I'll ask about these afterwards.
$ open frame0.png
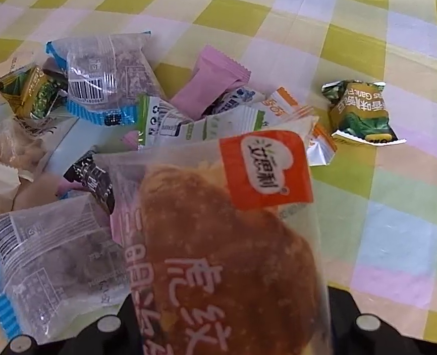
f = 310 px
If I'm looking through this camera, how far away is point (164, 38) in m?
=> 0.241 m
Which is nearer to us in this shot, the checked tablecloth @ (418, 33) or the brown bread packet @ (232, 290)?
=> The brown bread packet
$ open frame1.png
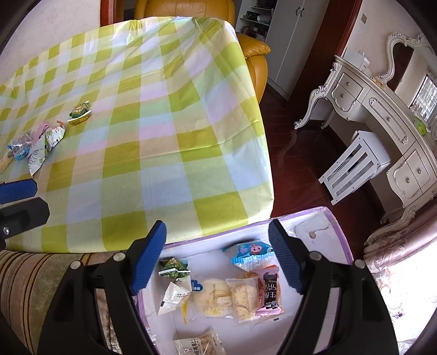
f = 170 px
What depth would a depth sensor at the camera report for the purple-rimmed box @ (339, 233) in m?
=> 0.223 m
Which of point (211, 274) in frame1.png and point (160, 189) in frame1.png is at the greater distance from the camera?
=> Point (211, 274) in frame1.png
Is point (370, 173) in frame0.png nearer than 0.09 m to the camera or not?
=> No
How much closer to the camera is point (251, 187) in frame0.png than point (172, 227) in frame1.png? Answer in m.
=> 0.088 m
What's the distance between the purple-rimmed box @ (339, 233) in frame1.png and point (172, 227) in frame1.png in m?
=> 0.266 m
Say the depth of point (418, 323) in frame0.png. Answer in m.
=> 0.138 m
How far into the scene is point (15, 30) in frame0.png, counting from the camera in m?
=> 0.267 m
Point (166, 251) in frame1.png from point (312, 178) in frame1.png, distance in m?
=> 1.144 m
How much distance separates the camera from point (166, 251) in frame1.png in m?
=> 0.205 m
